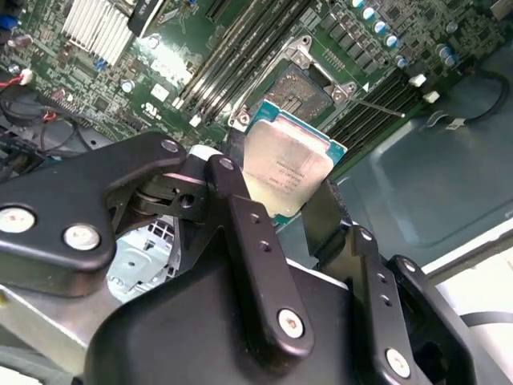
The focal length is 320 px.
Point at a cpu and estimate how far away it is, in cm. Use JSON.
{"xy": [288, 160], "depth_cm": 14.5}
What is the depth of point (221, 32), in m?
0.25
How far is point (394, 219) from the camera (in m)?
0.24
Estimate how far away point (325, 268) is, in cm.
12.1
